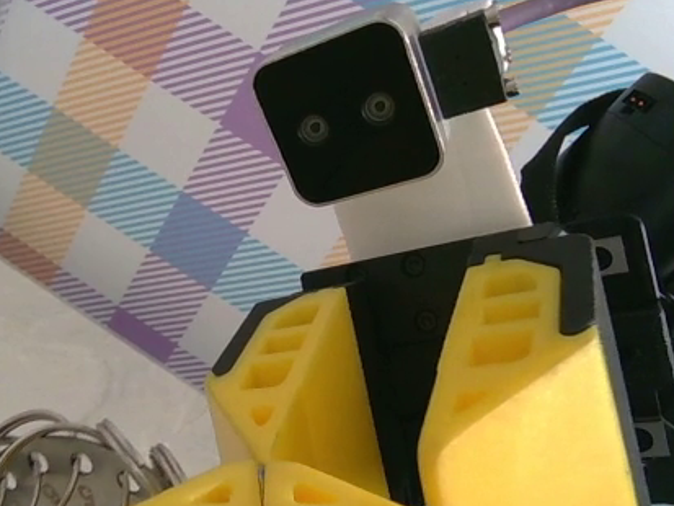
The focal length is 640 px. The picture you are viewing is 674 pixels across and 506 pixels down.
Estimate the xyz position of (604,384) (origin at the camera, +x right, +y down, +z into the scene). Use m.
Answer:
(0.042, 0.021, 0.107)

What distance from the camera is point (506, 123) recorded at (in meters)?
0.646

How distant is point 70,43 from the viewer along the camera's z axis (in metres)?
0.667

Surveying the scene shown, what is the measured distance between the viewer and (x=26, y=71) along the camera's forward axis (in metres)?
0.682

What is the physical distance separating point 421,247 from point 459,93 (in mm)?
43

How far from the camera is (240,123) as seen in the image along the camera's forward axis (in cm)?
67.6

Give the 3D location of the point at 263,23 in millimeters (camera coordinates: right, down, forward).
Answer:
(-74, -230, 639)

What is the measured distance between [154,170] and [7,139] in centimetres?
18.6

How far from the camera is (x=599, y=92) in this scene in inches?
24.69

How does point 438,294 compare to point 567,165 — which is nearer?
point 438,294

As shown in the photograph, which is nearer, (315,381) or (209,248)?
(315,381)

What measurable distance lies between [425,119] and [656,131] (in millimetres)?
98

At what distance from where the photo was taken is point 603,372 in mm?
107

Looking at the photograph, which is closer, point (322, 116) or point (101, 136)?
point (322, 116)

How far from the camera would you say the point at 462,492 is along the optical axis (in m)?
0.097

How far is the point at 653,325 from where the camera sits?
162 millimetres

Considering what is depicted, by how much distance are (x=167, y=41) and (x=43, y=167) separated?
0.712ft

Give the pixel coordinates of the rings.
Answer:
(23,483)
